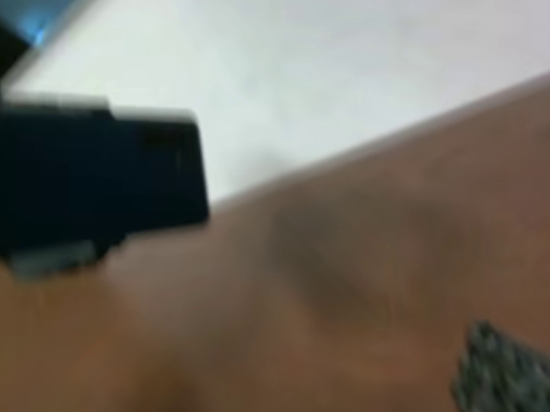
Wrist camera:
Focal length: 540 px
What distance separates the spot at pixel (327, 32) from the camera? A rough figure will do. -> about 62 centimetres
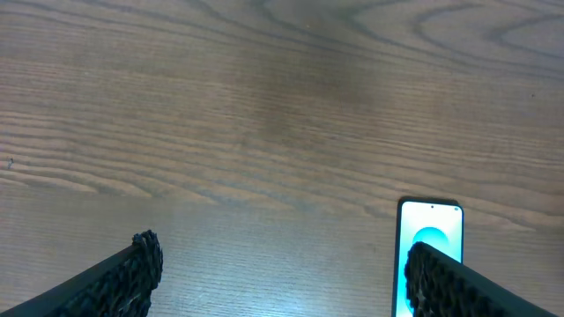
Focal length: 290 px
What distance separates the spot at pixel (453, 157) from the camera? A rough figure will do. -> about 35 centimetres
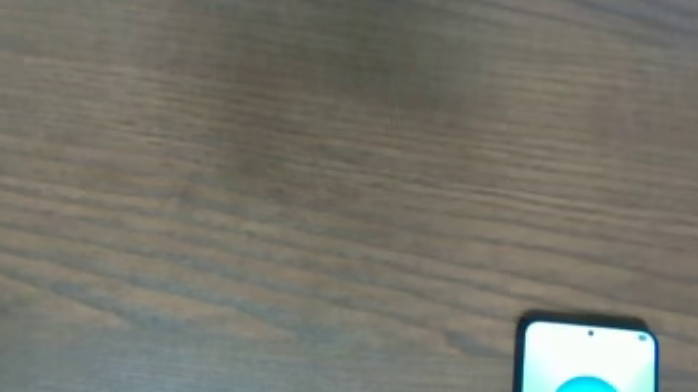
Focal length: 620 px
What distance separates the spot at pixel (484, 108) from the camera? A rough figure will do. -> about 37 centimetres
